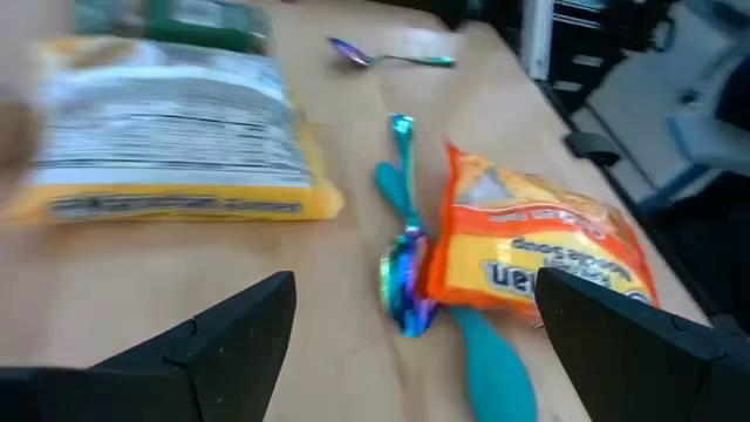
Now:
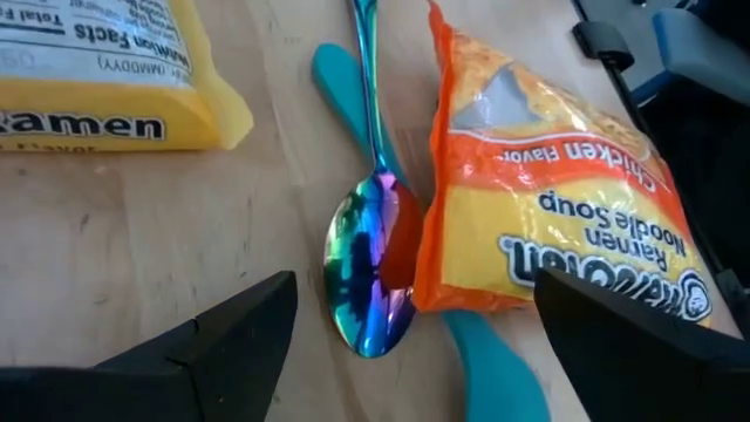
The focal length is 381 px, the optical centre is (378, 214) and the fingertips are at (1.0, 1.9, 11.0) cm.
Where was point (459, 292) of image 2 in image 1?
[457, 290]
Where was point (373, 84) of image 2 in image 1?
[409, 182]
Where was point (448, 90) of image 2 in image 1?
[453, 183]
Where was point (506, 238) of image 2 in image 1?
[487, 262]
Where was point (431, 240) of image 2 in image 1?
[440, 263]
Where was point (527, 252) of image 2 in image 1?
[501, 270]
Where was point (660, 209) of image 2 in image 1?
[607, 250]
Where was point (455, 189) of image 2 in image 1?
[455, 236]
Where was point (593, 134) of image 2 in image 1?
[553, 204]
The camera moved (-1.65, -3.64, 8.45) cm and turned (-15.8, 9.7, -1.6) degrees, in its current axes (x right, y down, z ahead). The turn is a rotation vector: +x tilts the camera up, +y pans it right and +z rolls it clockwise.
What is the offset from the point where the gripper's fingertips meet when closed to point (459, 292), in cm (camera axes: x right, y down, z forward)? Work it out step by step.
Match in image 1: (457, 290)
Lens distortion: small
With the camera's turn undone = (457, 290) rotated by (15.8, -9.7, 1.6) degrees = (390, 184)
Disparity in y = 184 - 292 = -108 px
Pixels from centre = 184 - 214 = -30 px
Depth = (focal length · move down - pixels from centre · move ahead) / disparity = (381 · (-3.64) - (-30) · 8.45) / (-108) = (-1386.84 - (-253.5)) / (-108) = -1133.34 / (-108) = 10.5 cm
Right of the camera = (x - centre x) · depth / focal length = (459 - 378) · 10.5 / 381 = 2.2 cm
Down from the camera = (y - centre y) · depth / focal length = (292 - 214) · 10.5 / 381 = 2.1 cm
From the fingertips = (right, down, depth) - fingertips = (2.2, 2.1, 10.5) - (1.0, 1.9, 11.0) = (1.2, 0.2, -0.5) cm
Between the fingers? yes
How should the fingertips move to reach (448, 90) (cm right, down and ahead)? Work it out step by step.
Match in image 1: (453, 183)
Lens distortion: small
With the camera's turn undone = (453, 183) rotated by (15.8, -9.7, 1.6) degrees = (392, 75)
Disparity in x = 392 - 448 = -56 px
Pixels from centre = 392 - 378 = 14 px
Depth = (focal length · move right - pixels from centre · move ahead) / disparity = (381 · (-1.65) - 14 · 8.45) / (-56) = (-628.65 - 118.3) / (-56) = -746.95 / (-56) = 13.3 cm
Right of the camera = (x - centre x) · depth / focal length = (448 - 378) · 13.3 / 381 = 2.4 cm
Down from the camera = (y - centre y) · depth / focal length = (90 - 214) · 13.3 / 381 = -4.3 cm
From the fingertips = (right, down, depth) - fingertips = (2.4, -4.3, 13.3) - (1.0, 1.9, 11.0) = (1.4, -6.2, 2.3) cm
Between the fingers? no
